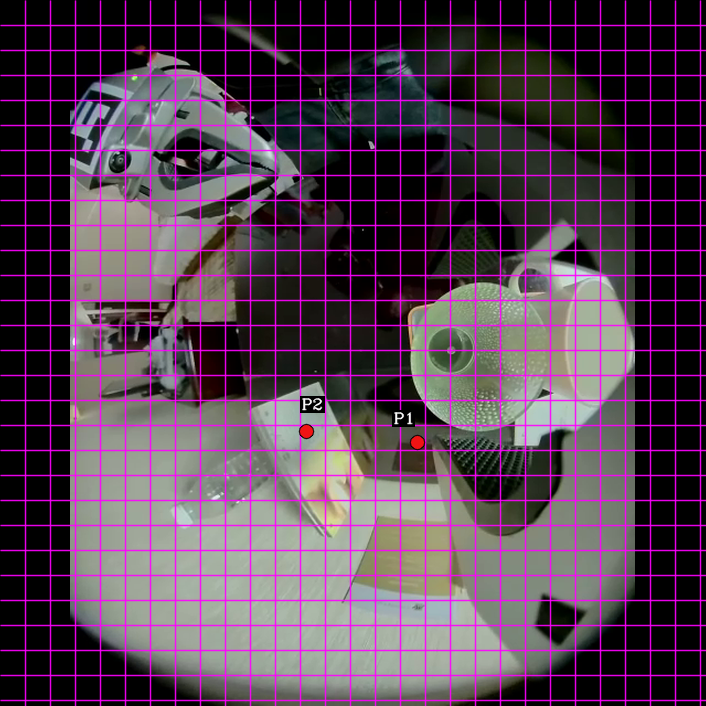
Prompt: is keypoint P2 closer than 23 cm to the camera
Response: Yes

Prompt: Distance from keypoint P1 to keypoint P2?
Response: I'd say 14.4 cm.

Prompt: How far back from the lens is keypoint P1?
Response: Somewhere near 19.9 cm.

